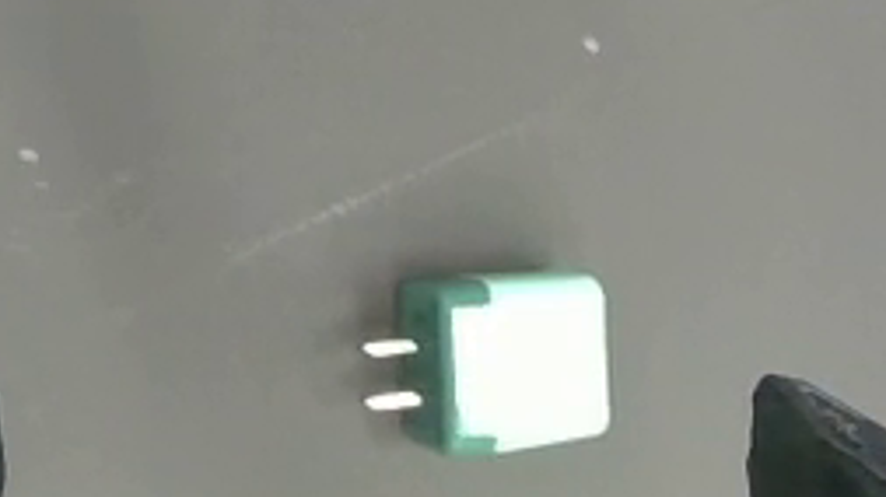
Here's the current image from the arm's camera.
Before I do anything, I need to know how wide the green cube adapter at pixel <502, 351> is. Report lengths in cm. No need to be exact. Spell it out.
Five centimetres.
